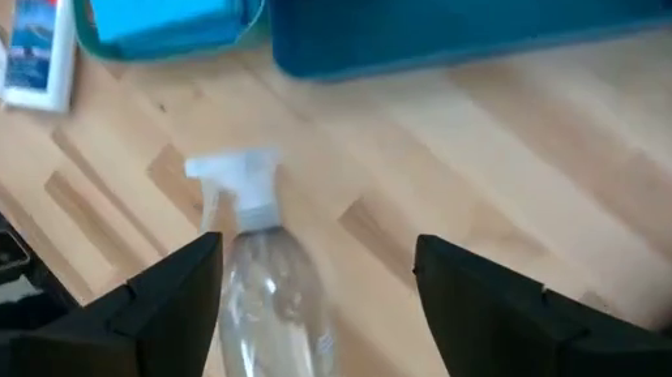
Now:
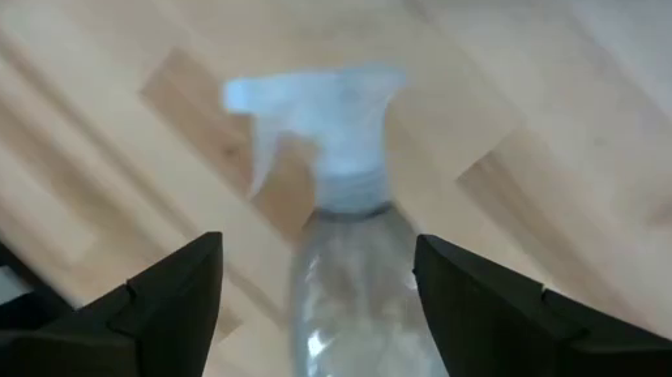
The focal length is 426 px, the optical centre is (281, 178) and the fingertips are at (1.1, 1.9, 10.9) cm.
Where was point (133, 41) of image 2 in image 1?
[143, 141]
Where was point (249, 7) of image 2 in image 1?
[207, 119]
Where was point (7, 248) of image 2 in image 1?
[57, 280]
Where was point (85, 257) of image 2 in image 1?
[106, 284]
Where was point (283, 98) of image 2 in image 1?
[216, 167]
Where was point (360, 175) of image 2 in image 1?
[260, 210]
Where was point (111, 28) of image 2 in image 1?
[131, 135]
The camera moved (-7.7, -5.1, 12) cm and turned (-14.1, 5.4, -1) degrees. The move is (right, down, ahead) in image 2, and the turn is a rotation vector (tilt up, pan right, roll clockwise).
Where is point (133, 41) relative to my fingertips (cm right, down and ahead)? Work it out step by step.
Match in image 1: (143, 141)
Lens distortion: small
Without the rotation = (143, 141) rotated by (14.1, -5.4, 1) degrees = (89, 24)
Parallax in x = 89 - 133 = -44 px
Pixels from centre = 89 - 281 = -192 px
Depth = (focal length × move right - pixels from centre × move ahead) / parallax = (426 × (-7.7) - (-192) × 12) / (-44) = (-3280.2 - (-2304)) / (-44) = -976.2 / (-44) = 22.2 cm
Right of the camera = (x - centre x) × depth / focal length = (133 - 281) × 22.2 / 426 = -7.7 cm
Down from the camera = (y - centre y) × depth / focal length = (41 - 178) × 22.2 / 426 = -7.1 cm
Offset = (right, down, depth) - fingertips = (-7.7, -7.1, 22.2) - (1.1, 1.9, 10.9) = (-8.8, -9.0, 11.3) cm
Between the fingers? no
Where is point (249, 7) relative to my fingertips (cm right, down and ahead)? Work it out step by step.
Match in image 1: (207, 119)
Lens distortion: small
Without the rotation = (207, 119) rotated by (14.1, -5.4, 1) degrees = (160, 1)
Parallax in x = 160 - 249 = -89 px
Pixels from centre = 160 - 281 = -121 px
Depth = (focal length × move right - pixels from centre × move ahead) / parallax = (426 × (-7.7) - (-121) × 12) / (-89) = (-3280.2 - (-1452)) / (-89) = -1828.2 / (-89) = 20.5 cm
Right of the camera = (x - centre x) × depth / focal length = (249 - 281) × 20.5 / 426 = -1.5 cm
Down from the camera = (y - centre y) × depth / focal length = (7 - 178) × 20.5 / 426 = -8.2 cm
Offset = (right, down, depth) - fingertips = (-1.5, -8.2, 20.5) - (1.1, 1.9, 10.9) = (-2.6, -10.1, 9.6) cm
Between the fingers? no
